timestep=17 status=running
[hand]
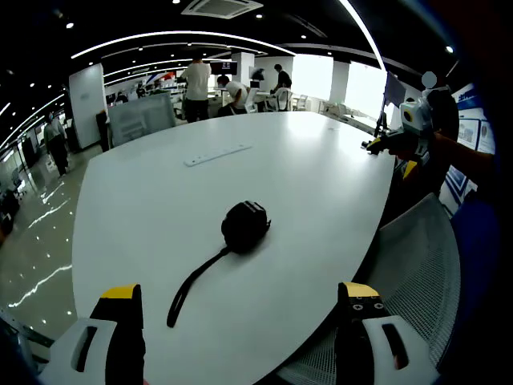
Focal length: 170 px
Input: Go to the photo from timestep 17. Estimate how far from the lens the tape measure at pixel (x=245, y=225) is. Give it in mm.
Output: approx. 292 mm
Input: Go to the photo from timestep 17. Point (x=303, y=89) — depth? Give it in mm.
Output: approx. 4365 mm
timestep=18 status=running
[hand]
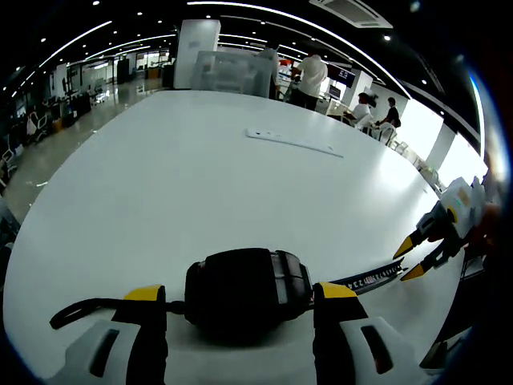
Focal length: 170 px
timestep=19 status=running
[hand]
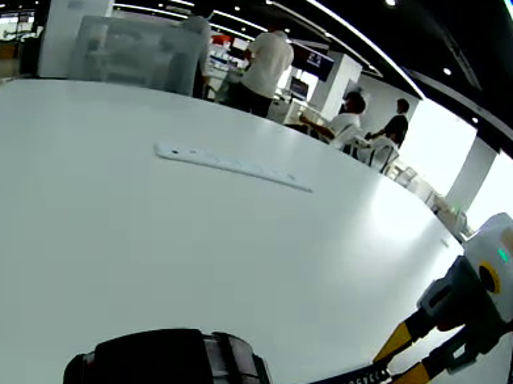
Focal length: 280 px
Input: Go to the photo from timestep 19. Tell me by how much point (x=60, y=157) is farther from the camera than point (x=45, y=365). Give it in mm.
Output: approx. 172 mm
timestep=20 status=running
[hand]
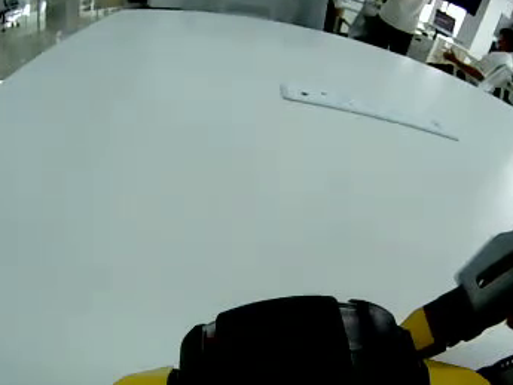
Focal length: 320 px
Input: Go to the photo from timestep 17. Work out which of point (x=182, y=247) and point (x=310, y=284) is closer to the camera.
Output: point (x=310, y=284)
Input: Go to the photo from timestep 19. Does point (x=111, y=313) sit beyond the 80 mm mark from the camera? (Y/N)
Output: Y
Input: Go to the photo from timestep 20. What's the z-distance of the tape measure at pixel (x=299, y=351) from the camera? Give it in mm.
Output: approx. 73 mm
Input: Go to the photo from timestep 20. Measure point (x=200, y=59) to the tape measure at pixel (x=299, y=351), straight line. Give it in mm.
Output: approx. 427 mm
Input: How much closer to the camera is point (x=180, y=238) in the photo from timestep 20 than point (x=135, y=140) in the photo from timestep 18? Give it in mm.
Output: 97 mm
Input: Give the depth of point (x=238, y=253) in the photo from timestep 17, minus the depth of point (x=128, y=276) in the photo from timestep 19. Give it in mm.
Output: 139 mm
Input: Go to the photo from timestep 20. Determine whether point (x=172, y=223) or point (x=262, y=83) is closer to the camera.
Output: point (x=172, y=223)
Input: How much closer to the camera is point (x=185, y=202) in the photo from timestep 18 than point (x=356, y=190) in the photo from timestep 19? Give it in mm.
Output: 398 mm
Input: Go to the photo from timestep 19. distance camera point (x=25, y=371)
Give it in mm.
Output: approx. 84 mm
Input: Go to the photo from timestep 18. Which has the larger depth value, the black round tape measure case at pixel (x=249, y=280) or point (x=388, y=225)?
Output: point (x=388, y=225)
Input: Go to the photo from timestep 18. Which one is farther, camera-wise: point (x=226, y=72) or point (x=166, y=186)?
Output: point (x=226, y=72)
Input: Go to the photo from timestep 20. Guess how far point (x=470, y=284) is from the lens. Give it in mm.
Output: approx. 123 mm
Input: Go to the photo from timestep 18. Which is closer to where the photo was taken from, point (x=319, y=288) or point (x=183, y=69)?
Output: point (x=319, y=288)
